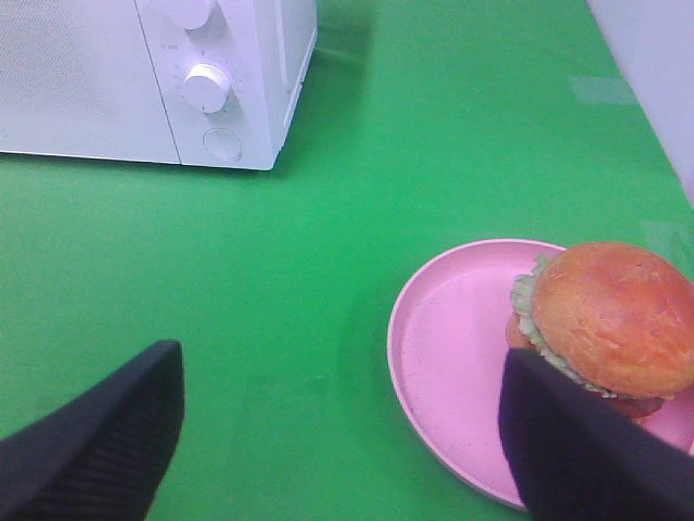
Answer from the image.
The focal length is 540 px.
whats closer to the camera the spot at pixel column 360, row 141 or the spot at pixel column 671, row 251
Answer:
spot at pixel column 671, row 251
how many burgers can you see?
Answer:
just one
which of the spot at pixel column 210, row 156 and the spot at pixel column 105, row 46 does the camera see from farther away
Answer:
spot at pixel column 210, row 156
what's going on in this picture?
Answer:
a burger sits on a pink plate on a green surface, with a white box with round knobs behind it and two dark gripper fingers at the bottom edge.
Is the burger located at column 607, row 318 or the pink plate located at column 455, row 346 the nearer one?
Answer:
burger
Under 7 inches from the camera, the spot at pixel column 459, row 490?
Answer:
No.
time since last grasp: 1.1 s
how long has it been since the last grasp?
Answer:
1.1 s
